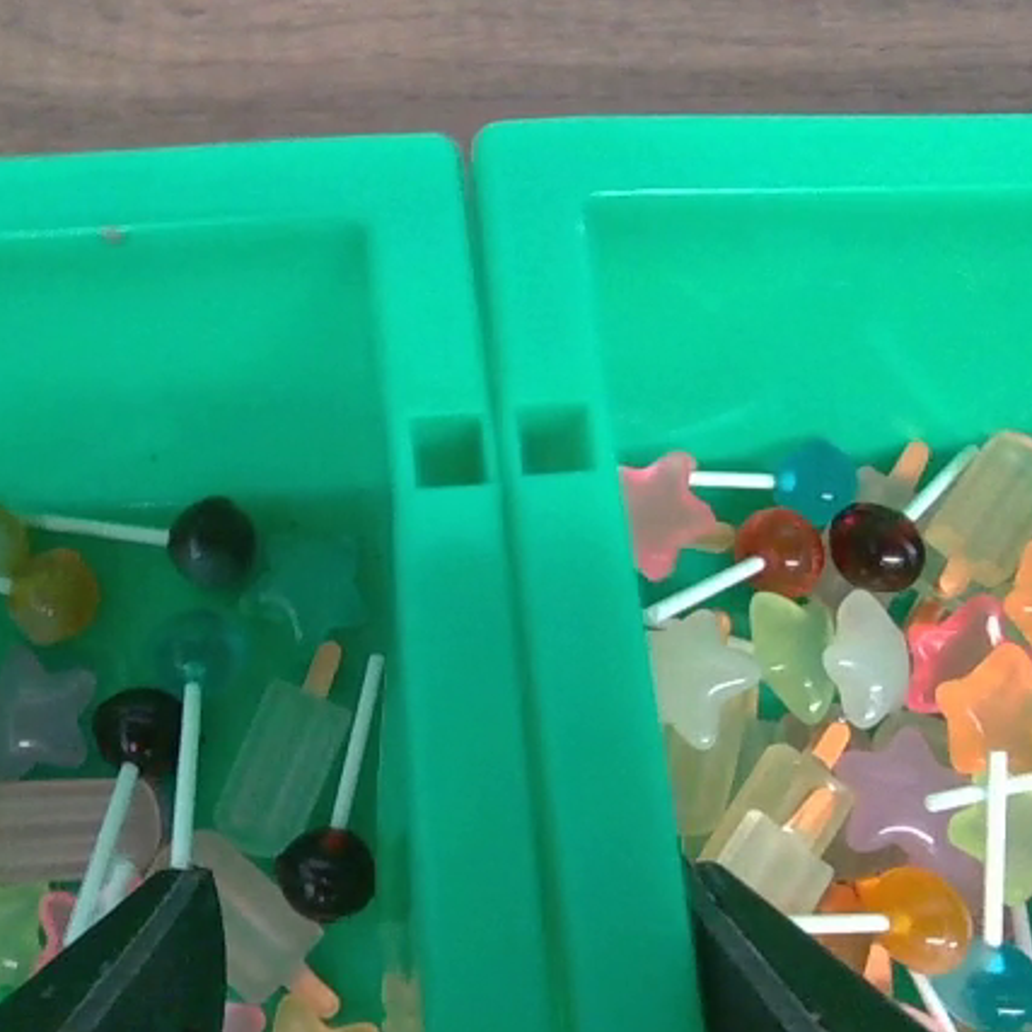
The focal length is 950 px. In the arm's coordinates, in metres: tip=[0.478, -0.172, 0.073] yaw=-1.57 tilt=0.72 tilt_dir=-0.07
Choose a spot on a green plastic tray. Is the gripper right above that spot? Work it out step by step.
Green plastic tray: pixel (719, 288)
Spot straight below the gripper: (441, 921)
Error right in the image ≈ 0.035 m
Error up in the image ≈ 0.074 m
Image right, in the arm's axes = (cos(yaw), sin(yaw)) = (cos(-1.57), sin(-1.57)) = (0.001, -1.000)
Image up, in the arm's axes = (-sin(yaw), cos(yaw)) = (1.000, 0.001)
Move = error right × image right + error up × image up = 0.035 × (0.001, -1.000) + 0.074 × (1.000, 0.001) = (0.074, -0.035) m
Target = tip + move = (0.478, -0.172) + (0.074, -0.035) = (0.552, -0.207) m
Length of the move = √(0.074² + (-0.035)²) = 0.082 m
Lined up (within 0.02 m)? 0.082 ≥ 0.02, so no
